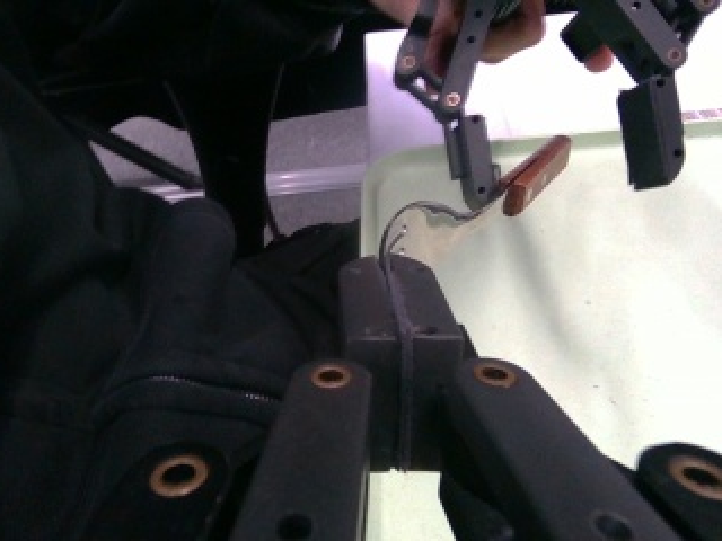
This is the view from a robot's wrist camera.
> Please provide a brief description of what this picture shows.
Two dark mechanical grippers are positioned around a metal utensil with a wooden handle at the edge of a pale tray, beside a person in dark clothing.
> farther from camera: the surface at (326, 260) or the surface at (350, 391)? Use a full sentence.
In this photo, of the surface at (326, 260) and the surface at (350, 391), the more distant one is the surface at (326, 260).
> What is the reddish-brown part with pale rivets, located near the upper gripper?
The wooden handle of a utensil
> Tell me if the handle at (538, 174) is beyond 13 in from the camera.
no
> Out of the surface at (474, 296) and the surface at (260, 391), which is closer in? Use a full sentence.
In this photo, of the surface at (474, 296) and the surface at (260, 391), the one closer to the camera is the surface at (260, 391).
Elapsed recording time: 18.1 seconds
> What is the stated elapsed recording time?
The elapsed recording time is 18.1 seconds.
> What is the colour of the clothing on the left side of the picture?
Black
